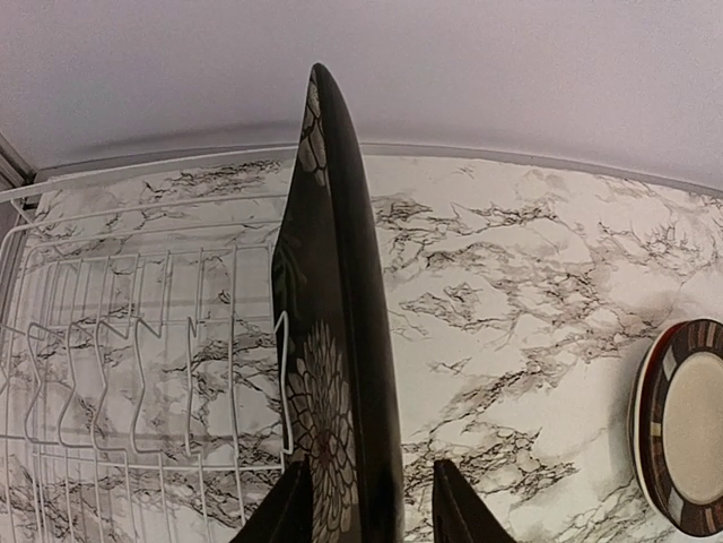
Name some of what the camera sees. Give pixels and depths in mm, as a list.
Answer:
- striped plate [684, 442]: 258 mm

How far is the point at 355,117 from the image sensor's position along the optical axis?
1.171 feet

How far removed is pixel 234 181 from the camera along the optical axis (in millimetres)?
346

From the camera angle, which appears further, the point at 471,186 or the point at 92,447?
the point at 471,186

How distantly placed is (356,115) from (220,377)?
0.272 m

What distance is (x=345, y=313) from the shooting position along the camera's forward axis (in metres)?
0.092

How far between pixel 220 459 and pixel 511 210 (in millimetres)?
349

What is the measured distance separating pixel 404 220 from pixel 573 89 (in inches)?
8.80

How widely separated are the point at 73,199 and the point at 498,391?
18.29 inches

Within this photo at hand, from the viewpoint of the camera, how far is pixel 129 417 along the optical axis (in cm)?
25.6

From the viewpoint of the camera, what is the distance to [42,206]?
31.5cm

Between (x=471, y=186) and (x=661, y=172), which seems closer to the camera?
(x=471, y=186)

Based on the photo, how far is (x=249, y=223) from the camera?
0.330 metres

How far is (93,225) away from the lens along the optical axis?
31.4 centimetres

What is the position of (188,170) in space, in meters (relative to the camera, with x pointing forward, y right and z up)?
(0.347, -0.183, 0.110)

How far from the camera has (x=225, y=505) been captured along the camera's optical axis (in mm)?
241

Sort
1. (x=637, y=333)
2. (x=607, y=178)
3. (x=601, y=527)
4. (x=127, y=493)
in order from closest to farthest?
(x=127, y=493)
(x=601, y=527)
(x=637, y=333)
(x=607, y=178)

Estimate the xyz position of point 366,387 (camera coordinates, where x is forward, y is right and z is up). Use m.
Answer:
(0.085, -0.001, -0.025)
